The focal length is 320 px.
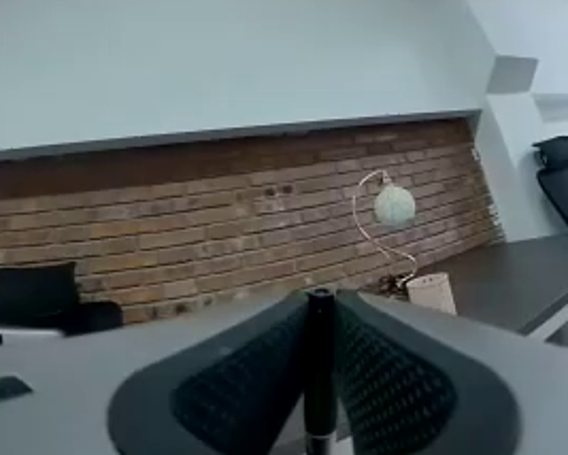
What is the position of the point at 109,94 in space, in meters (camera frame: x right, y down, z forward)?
(-0.662, -0.454, 1.065)

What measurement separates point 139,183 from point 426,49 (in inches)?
59.94

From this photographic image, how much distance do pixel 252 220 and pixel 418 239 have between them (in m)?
0.73

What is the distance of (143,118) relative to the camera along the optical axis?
3.545 feet

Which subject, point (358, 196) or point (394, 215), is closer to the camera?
point (394, 215)

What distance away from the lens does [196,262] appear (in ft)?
3.92

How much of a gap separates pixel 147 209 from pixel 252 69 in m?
0.68

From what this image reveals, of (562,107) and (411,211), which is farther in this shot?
(562,107)

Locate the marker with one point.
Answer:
[318, 439]

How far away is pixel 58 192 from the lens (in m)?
1.12

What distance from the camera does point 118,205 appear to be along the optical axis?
3.809 ft

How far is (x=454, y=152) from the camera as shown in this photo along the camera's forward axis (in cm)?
149.8

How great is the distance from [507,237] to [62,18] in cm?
235.2

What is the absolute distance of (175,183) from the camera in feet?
3.97

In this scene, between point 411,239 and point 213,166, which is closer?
point 213,166

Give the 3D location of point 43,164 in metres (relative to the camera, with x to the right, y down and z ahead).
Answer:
(-0.938, -0.189, 1.113)

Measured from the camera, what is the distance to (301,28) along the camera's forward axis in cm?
125.8

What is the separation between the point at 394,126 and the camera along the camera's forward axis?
1441mm
